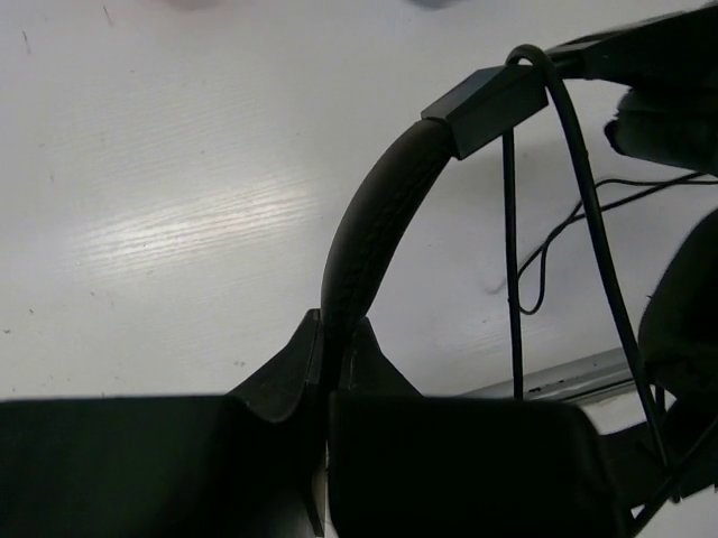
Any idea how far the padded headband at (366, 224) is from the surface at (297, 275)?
approx. 0.272 metres
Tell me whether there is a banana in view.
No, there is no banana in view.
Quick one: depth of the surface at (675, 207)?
approx. 0.402 metres
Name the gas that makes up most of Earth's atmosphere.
Nitrogen
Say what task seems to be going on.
Picking up or moving headphones
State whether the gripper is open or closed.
Closed on an object
